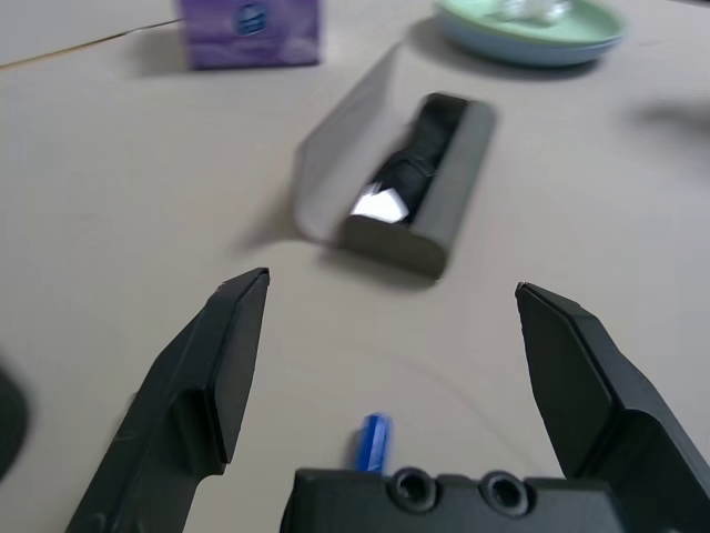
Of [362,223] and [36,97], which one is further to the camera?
[36,97]

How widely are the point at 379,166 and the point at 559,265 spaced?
12.0 centimetres

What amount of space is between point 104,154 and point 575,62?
0.396 meters

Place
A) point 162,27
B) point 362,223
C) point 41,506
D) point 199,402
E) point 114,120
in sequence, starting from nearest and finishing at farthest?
point 199,402
point 41,506
point 362,223
point 114,120
point 162,27

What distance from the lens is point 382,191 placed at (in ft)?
0.790

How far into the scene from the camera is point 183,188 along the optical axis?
26.5 centimetres

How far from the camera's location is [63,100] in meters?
0.332

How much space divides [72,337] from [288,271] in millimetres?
102

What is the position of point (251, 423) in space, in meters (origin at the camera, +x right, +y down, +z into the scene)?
(-0.041, 0.061, 0.171)

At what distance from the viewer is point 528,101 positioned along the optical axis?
34.8 cm

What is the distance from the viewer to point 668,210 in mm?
263

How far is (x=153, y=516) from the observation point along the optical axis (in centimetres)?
6.8

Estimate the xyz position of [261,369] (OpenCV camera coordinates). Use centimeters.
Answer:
(-4.0, 4.3, 18.6)

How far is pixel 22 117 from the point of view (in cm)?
31.4

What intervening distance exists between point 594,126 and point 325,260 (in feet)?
0.794

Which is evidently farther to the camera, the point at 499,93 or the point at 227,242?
the point at 499,93

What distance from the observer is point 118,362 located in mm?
187

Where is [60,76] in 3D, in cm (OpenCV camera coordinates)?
(-24.3, -15.9, 35.8)

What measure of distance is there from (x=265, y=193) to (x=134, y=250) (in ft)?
0.260

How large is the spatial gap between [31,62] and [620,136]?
18.97 inches

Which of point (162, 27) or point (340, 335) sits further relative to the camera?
point (162, 27)

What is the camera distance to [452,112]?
29.2 cm

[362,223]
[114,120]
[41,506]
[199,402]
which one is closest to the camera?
[199,402]
